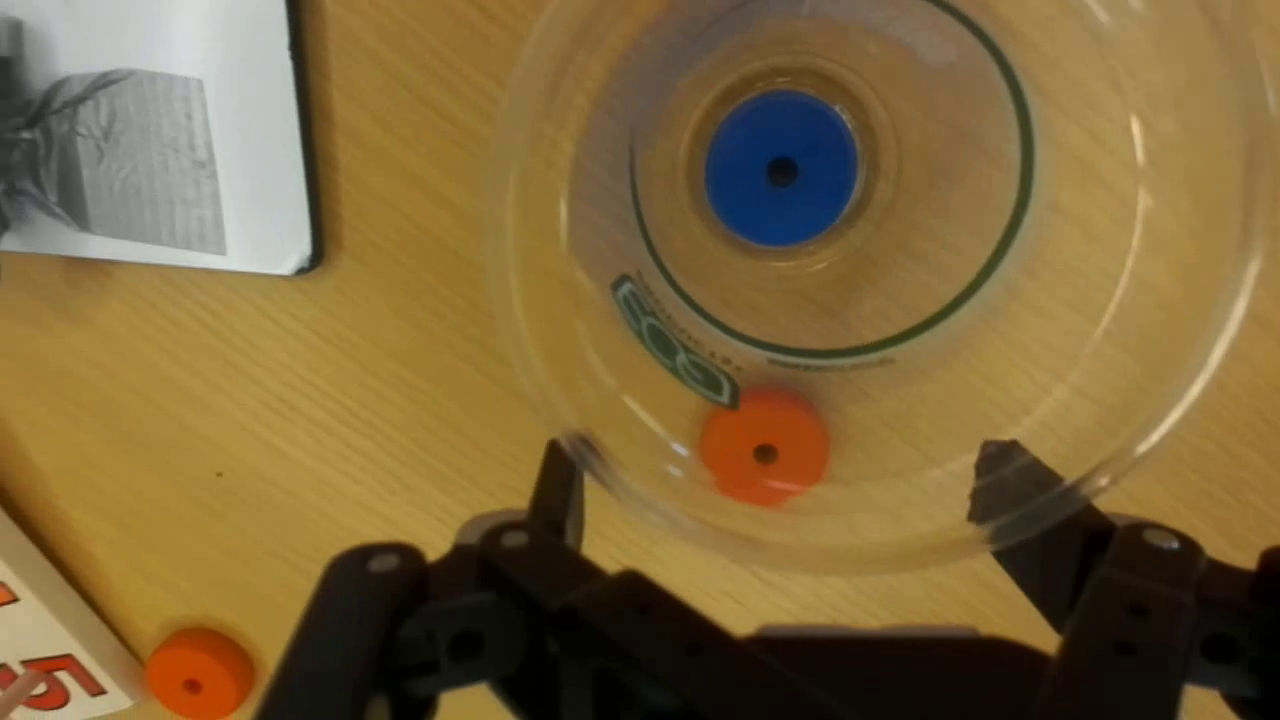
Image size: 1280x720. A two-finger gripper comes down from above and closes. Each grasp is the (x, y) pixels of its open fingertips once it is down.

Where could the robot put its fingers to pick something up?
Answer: [[677, 236], [886, 100]]

